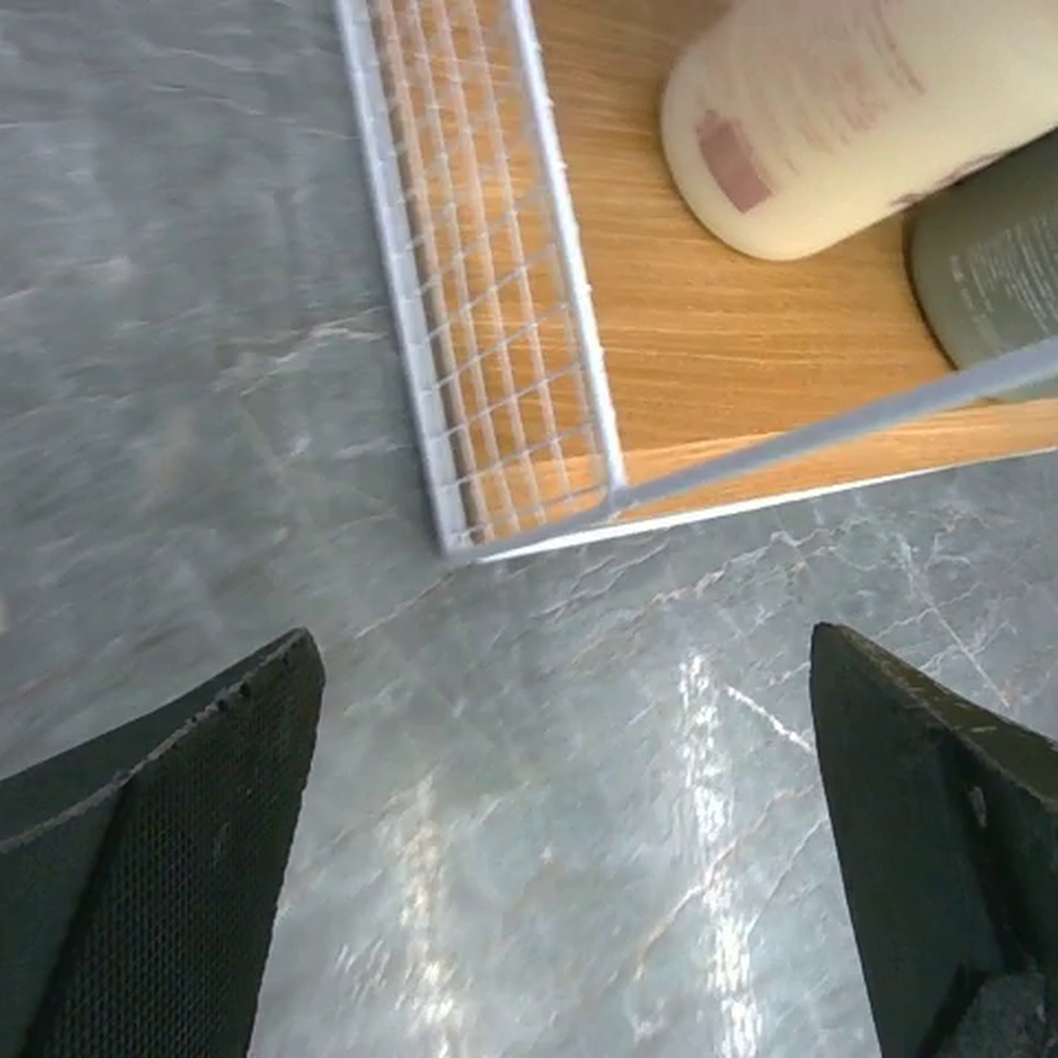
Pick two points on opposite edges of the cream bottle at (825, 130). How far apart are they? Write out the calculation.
Actual span: about 11.0 cm
Edge pixels: (662, 130), (1052, 130)
Span in the image = 1052 - 662 = 390 px
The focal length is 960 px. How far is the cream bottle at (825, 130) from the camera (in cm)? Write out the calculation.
Distance from the camera = focal length * actual span / span in the image = 960 * 11.0 / 390 = 27.1 cm
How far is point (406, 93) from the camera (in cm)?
25.2
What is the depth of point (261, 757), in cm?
11.8
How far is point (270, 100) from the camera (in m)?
0.25
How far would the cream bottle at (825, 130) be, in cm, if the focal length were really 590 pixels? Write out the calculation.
Distance from the camera = focal length * actual span / span in the image = 590 * 11.0 / 390 = 16.6 cm
